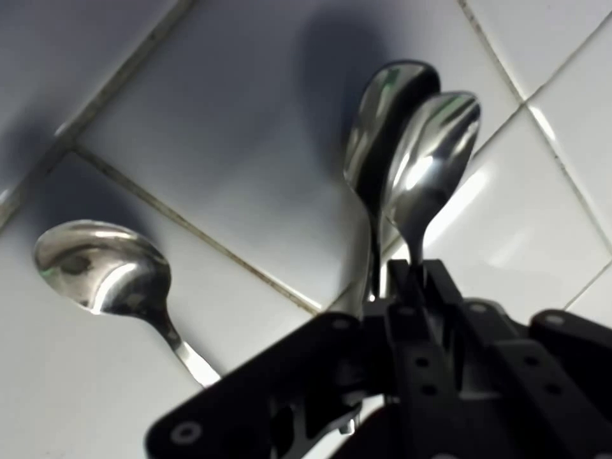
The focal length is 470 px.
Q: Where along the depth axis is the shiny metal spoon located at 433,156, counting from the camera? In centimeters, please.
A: About 13 centimeters from the camera.
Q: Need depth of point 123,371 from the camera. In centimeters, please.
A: 17 centimeters from the camera.
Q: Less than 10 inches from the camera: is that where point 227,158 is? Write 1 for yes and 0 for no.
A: 1
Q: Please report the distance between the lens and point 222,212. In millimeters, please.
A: The depth is 153 millimeters.
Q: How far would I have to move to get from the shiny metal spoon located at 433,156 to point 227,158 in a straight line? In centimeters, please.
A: Approximately 6 centimeters.
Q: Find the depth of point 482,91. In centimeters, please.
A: Depth: 17 centimeters.
